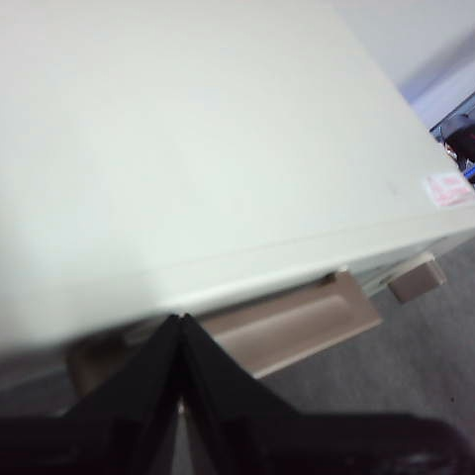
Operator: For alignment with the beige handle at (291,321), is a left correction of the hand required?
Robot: Nope
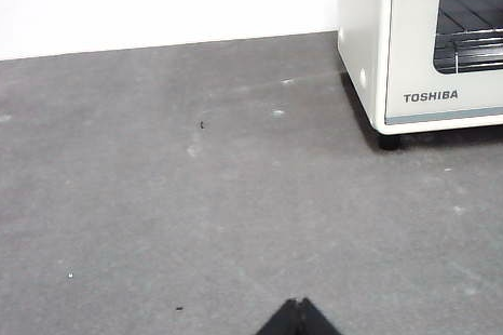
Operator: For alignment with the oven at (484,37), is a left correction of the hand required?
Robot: Nope
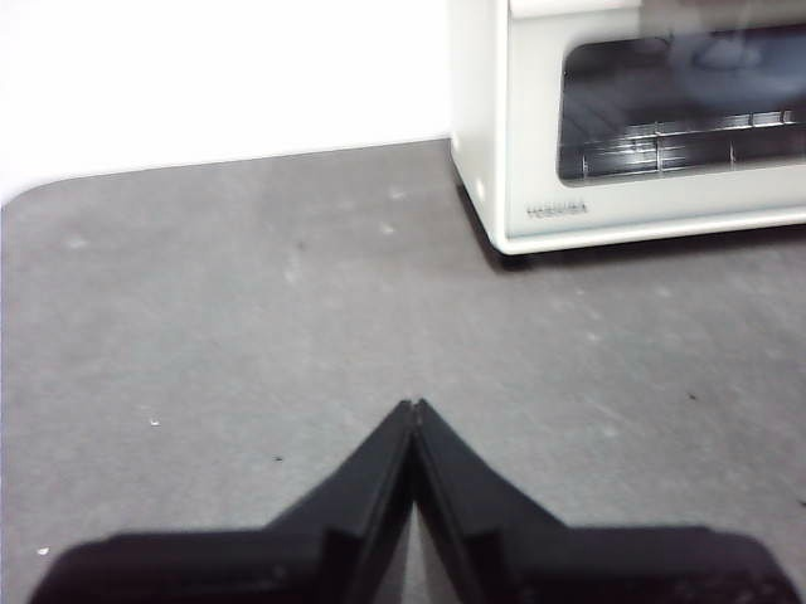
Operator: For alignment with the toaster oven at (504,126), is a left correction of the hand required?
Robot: Nope
